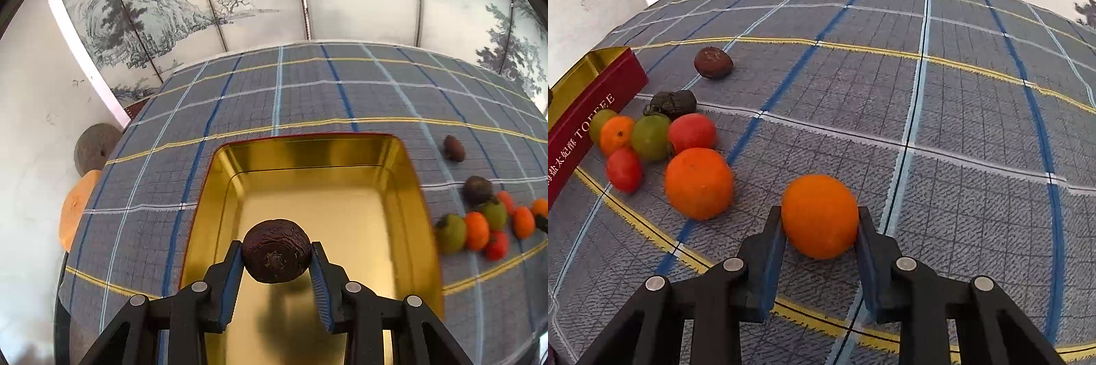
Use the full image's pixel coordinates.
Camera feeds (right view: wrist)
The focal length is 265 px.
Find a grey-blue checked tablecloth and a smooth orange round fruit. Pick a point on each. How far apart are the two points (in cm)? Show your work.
Grey-blue checked tablecloth: at (971, 122), depth ≈ 16.4 cm
Smooth orange round fruit: at (820, 216), depth ≈ 9.6 cm
Offset across the image ≈ 11.5 cm
Depth offset = 16.4 - 9.6 = 6.8 cm
Total distance = √(offset across the image² + depth offset²) = √(11.5² + 6.8²) = 13.4 cm
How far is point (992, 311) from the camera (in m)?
0.05
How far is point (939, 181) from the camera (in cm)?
13.9
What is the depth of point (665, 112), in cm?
17.3
